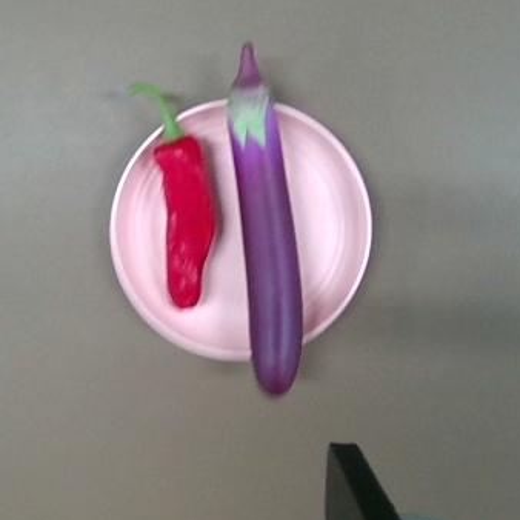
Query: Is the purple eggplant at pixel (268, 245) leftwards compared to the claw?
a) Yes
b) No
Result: b) No
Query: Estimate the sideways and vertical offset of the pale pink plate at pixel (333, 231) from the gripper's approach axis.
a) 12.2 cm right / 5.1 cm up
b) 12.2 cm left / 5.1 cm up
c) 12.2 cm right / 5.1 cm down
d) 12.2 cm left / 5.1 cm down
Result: a) 12.2 cm right / 5.1 cm up
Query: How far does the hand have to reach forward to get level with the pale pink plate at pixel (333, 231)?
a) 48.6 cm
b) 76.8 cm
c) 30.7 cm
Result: c) 30.7 cm
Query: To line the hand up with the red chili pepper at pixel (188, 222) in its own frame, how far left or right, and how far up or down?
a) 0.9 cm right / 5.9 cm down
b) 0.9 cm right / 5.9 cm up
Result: b) 0.9 cm right / 5.9 cm up
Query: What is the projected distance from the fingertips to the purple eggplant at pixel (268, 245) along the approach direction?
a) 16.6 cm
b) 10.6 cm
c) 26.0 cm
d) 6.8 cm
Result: c) 26.0 cm
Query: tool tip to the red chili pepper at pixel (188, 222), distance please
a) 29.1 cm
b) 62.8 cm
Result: a) 29.1 cm
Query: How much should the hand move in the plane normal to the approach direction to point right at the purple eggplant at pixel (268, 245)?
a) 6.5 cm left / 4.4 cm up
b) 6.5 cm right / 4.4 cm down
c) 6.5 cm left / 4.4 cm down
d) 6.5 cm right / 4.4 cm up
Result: d) 6.5 cm right / 4.4 cm up
